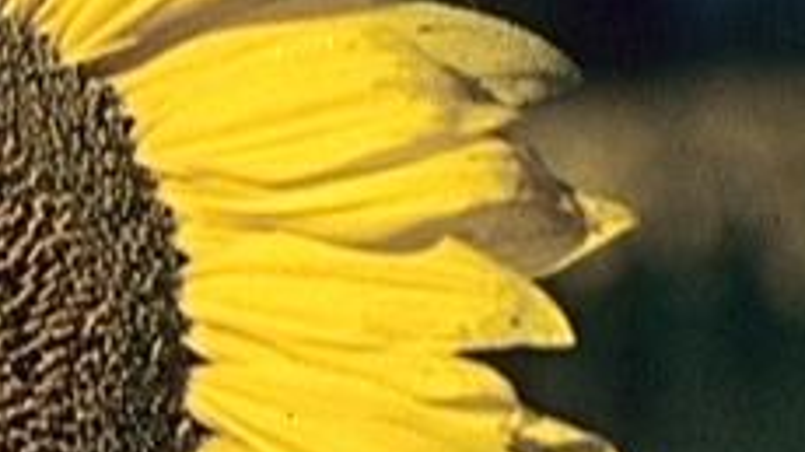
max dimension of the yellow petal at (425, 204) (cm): 7.4
